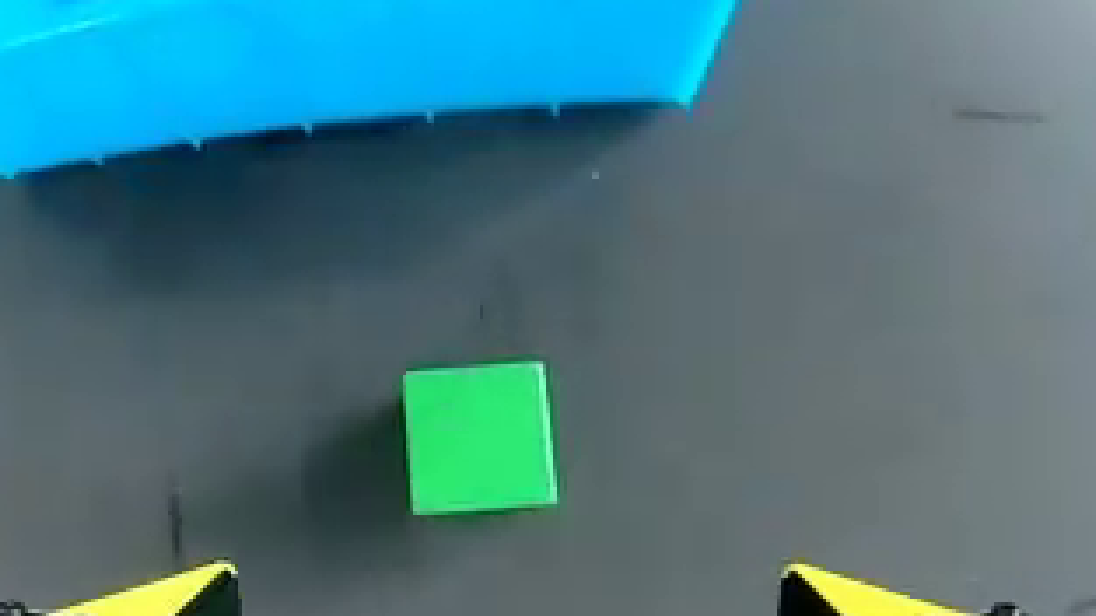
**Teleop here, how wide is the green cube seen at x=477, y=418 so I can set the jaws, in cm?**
3.0 cm

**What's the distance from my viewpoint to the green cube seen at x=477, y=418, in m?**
0.152 m

